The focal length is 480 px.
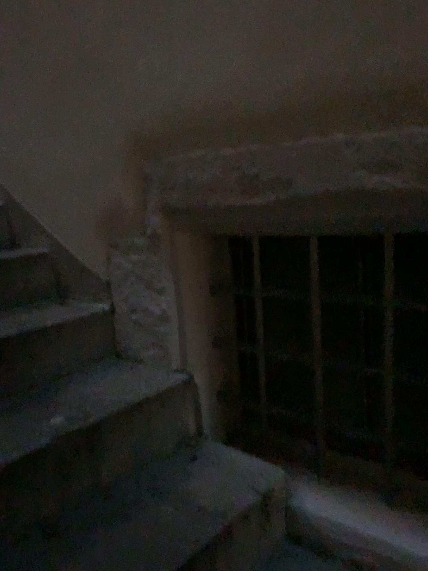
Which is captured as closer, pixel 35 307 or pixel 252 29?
pixel 252 29

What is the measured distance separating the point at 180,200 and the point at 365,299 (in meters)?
0.53

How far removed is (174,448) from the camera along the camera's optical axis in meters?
1.31

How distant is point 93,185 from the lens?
1.49 meters

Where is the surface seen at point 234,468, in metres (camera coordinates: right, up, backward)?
(0.05, -0.47, -1.18)

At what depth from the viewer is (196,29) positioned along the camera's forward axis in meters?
1.12

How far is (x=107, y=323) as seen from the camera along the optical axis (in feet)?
5.06

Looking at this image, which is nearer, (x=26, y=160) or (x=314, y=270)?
(x=314, y=270)

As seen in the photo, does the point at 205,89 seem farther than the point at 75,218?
No

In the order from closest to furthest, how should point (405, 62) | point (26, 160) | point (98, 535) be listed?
1. point (405, 62)
2. point (98, 535)
3. point (26, 160)

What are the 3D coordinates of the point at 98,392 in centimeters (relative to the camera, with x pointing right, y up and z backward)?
(-29, -29, -122)

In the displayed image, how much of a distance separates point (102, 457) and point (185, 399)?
0.31 m

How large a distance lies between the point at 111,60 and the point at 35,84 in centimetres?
45

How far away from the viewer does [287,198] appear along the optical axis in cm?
105

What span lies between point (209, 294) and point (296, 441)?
49cm

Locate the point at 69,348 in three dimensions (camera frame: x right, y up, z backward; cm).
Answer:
(-43, -21, -144)

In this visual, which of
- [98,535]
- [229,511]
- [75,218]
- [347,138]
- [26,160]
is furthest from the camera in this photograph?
[26,160]

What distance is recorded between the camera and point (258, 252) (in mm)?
1262

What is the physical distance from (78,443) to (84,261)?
67cm

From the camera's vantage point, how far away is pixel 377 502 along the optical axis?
1109 mm

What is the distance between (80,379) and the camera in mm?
1352

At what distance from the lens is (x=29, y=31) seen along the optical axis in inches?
64.3

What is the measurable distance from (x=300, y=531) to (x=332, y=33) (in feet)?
3.63
